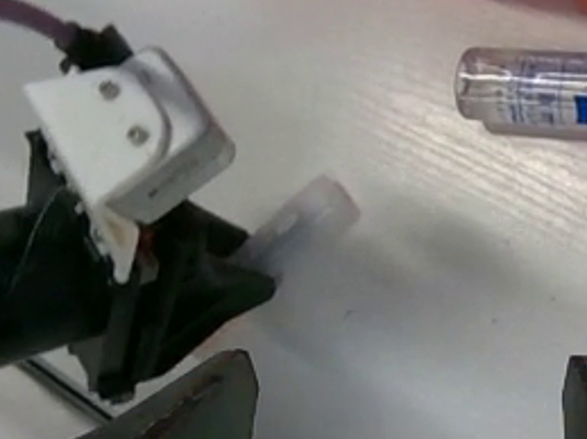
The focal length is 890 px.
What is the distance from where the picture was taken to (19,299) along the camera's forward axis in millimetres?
327

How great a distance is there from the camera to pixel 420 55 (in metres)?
0.419

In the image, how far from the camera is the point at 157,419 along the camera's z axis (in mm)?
111

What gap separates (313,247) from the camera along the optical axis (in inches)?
17.16

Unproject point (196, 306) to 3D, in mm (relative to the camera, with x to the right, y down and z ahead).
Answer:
(-41, 38, 393)

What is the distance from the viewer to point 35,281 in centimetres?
32.8

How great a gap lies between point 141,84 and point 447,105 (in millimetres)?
168

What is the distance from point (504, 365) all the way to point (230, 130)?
19.2 centimetres

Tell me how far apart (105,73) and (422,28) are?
0.599ft

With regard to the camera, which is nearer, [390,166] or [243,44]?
[390,166]

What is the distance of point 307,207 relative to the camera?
1.444ft

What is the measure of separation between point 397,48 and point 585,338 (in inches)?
6.49

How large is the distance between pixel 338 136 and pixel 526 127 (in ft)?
0.314

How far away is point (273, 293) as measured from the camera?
1.434 feet

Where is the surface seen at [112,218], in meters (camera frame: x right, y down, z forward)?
(-0.056, 0.000, 0.295)

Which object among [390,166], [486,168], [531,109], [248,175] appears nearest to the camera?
[531,109]

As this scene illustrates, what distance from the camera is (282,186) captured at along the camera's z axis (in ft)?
1.480

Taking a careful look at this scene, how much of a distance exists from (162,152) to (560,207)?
6.99 inches

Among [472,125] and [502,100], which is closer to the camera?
[502,100]

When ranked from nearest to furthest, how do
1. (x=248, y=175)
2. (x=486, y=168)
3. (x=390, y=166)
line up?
(x=486, y=168), (x=390, y=166), (x=248, y=175)

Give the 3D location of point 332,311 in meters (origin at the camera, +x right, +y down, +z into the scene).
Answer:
(0.019, 0.044, 0.425)

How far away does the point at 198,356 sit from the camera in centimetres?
46.3

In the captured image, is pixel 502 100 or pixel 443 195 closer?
pixel 502 100
